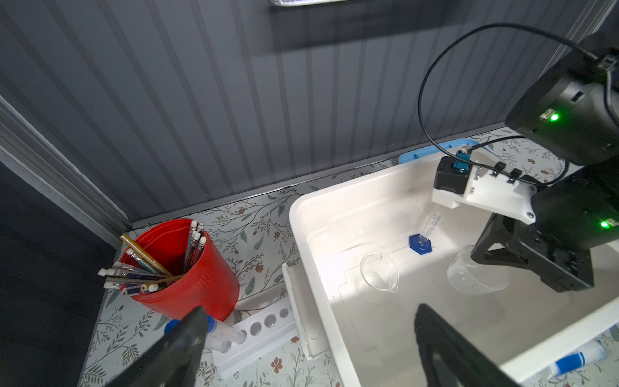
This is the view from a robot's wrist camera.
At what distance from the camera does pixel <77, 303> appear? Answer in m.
0.39 m
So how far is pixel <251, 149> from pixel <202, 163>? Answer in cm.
11 cm
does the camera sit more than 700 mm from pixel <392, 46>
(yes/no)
no
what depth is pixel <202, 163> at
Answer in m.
0.49 m
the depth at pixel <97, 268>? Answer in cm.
45 cm
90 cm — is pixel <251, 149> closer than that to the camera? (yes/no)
yes
